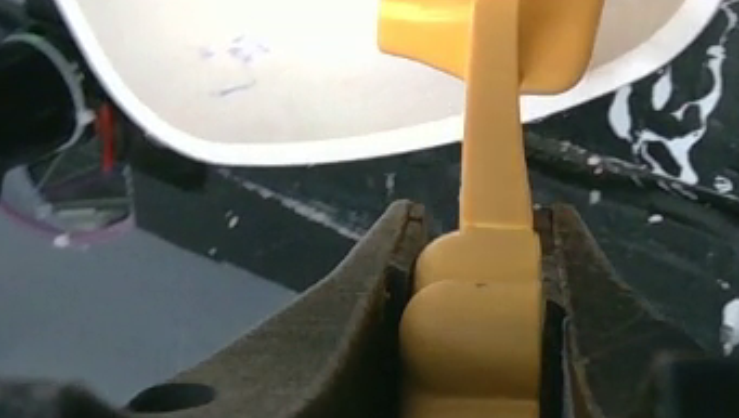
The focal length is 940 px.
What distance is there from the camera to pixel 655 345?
0.085 meters

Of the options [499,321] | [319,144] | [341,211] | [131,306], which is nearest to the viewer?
[499,321]

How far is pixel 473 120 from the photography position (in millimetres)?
149

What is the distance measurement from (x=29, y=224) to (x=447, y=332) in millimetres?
570

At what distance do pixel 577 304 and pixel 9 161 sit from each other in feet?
1.444

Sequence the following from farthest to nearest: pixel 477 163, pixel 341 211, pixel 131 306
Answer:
pixel 131 306
pixel 341 211
pixel 477 163

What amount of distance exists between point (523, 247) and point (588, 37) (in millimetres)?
107

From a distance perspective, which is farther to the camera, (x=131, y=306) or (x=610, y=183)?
(x=131, y=306)

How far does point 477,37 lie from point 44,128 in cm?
38.7

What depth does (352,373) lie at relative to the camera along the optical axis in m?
0.093

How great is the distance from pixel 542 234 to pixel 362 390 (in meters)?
0.043

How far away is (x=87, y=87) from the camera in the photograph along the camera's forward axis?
52.1cm

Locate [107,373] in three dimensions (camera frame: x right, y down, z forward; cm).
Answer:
(-16.6, 10.5, 66.3)

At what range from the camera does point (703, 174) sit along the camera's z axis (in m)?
0.345

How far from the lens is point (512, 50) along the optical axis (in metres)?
0.164

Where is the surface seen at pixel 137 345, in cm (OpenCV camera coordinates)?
(-13.9, 8.3, 62.5)

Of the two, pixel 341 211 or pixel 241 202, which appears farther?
pixel 241 202

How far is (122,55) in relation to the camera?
391 millimetres

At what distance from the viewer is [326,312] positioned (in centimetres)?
10.1

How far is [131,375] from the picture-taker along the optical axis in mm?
647

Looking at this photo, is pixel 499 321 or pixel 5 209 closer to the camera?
pixel 499 321

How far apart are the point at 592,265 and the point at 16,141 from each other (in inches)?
17.12

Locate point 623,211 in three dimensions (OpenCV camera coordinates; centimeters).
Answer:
(10.4, 0.1, 37.6)
